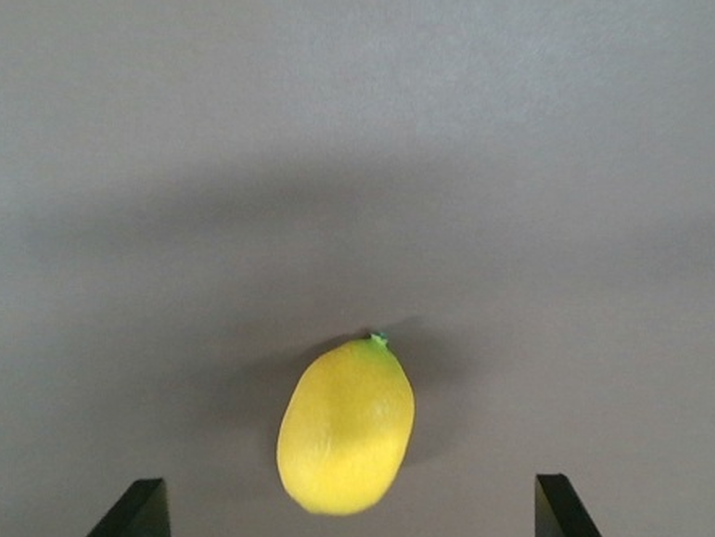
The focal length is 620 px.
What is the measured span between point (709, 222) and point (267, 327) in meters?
0.24

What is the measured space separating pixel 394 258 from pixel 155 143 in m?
0.13

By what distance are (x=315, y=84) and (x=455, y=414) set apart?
18.8 centimetres

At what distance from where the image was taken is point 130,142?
31.1 centimetres

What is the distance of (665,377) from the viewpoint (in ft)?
1.08

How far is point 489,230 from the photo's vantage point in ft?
1.03

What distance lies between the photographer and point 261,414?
0.34 metres

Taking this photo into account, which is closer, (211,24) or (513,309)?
(211,24)

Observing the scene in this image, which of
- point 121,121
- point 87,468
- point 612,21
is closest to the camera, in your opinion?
point 612,21

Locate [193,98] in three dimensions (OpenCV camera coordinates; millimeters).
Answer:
(-79, -82, 305)

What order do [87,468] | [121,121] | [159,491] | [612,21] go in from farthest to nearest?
[87,468] → [121,121] → [612,21] → [159,491]

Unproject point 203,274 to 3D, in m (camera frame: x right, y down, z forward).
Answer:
(-0.079, 0.003, 0.326)

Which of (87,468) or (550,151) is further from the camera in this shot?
(87,468)

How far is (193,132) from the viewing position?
30.8cm

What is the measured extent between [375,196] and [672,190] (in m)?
0.15

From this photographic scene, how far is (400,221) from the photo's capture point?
0.32m

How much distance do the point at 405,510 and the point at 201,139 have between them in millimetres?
231

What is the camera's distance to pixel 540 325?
12.82 inches

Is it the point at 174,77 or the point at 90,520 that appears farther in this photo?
the point at 90,520

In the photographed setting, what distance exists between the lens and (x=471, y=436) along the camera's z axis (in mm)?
342

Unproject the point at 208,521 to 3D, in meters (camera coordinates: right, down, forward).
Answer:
(-0.085, 0.144, 0.361)

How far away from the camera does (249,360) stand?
13.25 inches

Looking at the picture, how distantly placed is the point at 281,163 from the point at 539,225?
0.13 metres
